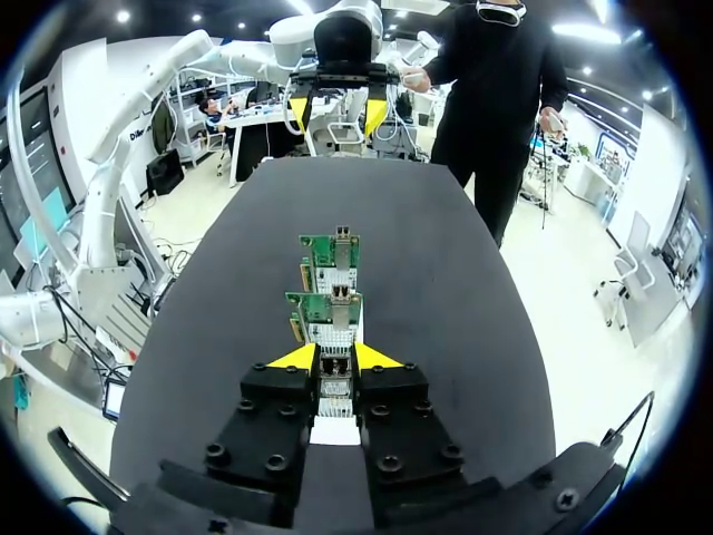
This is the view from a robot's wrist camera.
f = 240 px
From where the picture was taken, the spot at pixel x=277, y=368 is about 0.083 m away.
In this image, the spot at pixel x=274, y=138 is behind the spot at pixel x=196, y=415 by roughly 1.962 m.
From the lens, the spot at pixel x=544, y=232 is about 1.769 m away.
